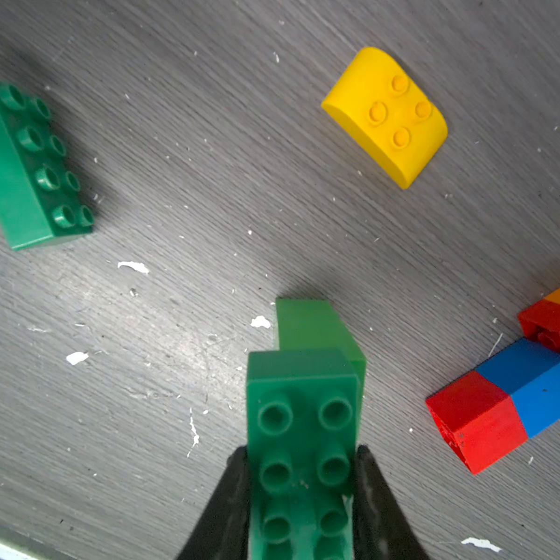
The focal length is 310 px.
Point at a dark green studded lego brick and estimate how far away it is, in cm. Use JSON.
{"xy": [300, 383], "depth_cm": 7.9}
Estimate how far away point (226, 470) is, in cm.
8.2
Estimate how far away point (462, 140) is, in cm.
17.5
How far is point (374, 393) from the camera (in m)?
0.199
